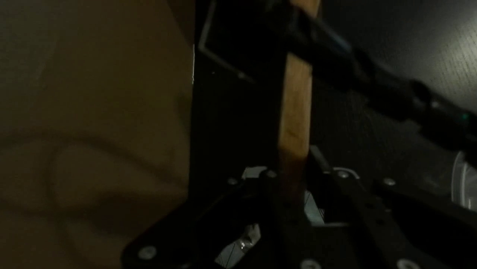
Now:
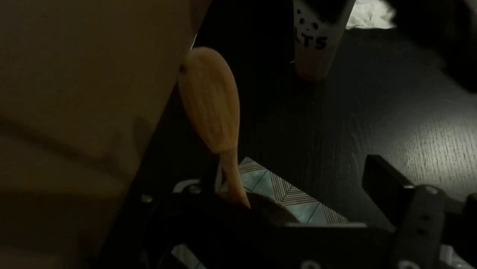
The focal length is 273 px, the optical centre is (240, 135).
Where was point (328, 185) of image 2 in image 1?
[351, 148]
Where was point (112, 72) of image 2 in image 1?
[138, 120]
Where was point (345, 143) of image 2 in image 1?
[357, 102]
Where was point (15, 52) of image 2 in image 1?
[70, 147]
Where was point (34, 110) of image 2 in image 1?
[98, 179]
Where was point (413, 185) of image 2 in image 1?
on the gripper
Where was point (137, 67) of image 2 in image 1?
[155, 103]
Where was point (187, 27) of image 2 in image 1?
[183, 42]
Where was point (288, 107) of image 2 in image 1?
hidden
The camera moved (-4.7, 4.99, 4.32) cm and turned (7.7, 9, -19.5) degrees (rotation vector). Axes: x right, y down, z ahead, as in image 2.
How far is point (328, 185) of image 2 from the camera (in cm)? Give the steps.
Match in image 1: (351, 148)
Lens distortion: small
Corrected for the turn = (351, 148) rotated by (-7.7, -9, 19.5) degrees = (290, 212)
Disparity in x = 290 − 328 = -38 px
Pixels from centre = 290 − 240 = 50 px
Depth = (focal length × move right − pixels from centre × move ahead) / disparity = (273 × (-4.7) − 50 × 4.32) / (-38) = (-1283.1 − 216) / (-38) = -1499.1 / (-38) = 39.4 cm
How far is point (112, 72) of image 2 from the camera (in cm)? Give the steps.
Match in image 1: (138, 120)
Lens distortion: small
Corrected for the turn = (138, 120) rotated by (-7.7, -9, 19.5) degrees = (93, 113)
Disparity in y = 113 − 72 = 41 px
Pixels from centre = 113 − 135 = -22 px
Depth = (focal length × move down − pixels from centre × move ahead) / disparity = (273 × 4.99 − (-22) × 4.32) / 41 = (1362.27 − (-95.04)) / 41 = 1457.31 / 41 = 35.5 cm
